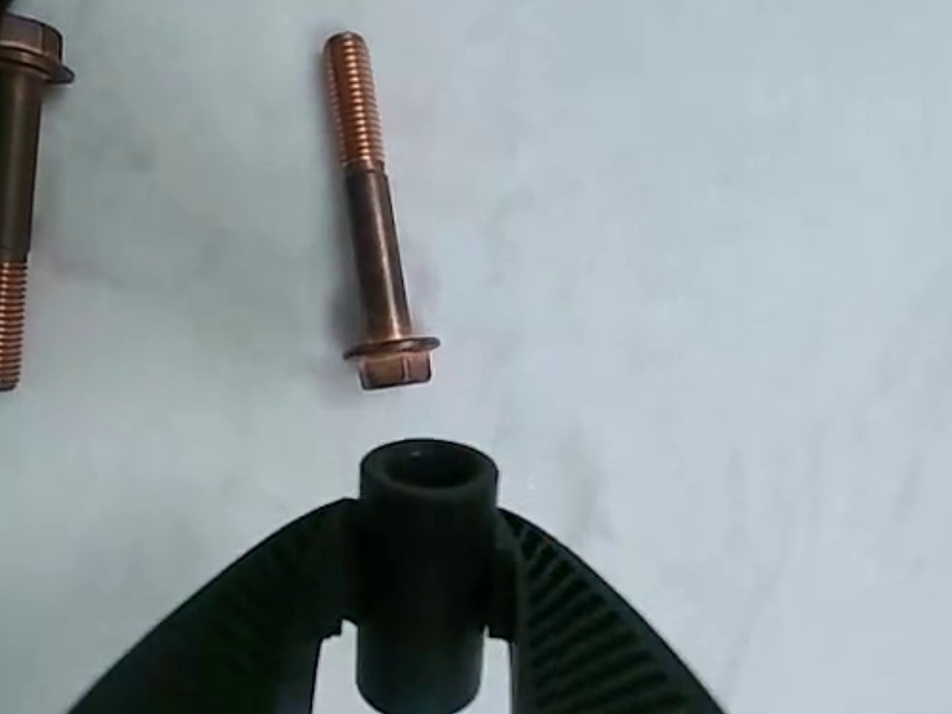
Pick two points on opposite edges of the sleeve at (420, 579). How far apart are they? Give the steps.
Real span: about 2.1 cm
Endpoints: (358, 577), (497, 583)
Apparent span = sqrt((497 - 358)^2 + (583 - 577)^2) = 139 px
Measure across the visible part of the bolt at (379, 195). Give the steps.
Real span: about 7.2 cm
Endpoints: (369, 50), (394, 386)
Apparent span = sqrt((394 - 369)^2 + (386 - 50)^2) = 337 px
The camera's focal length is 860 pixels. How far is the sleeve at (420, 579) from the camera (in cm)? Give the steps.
Depth = focal length * real span / apparent span = 860 * 2.1 / 139 = 13.0 cm
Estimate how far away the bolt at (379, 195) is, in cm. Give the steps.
Depth = focal length * real span / apparent span = 860 * 7.2 / 337 = 18.4 cm
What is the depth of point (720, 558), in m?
0.201
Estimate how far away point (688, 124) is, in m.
0.193
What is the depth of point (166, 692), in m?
0.092
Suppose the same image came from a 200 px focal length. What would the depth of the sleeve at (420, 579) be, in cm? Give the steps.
Depth = focal length * real span / apparent span = 200 * 2.1 / 139 = 3.0 cm
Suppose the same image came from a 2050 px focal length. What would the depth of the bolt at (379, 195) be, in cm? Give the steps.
Depth = focal length * real span / apparent span = 2050 * 7.2 / 337 = 43.8 cm
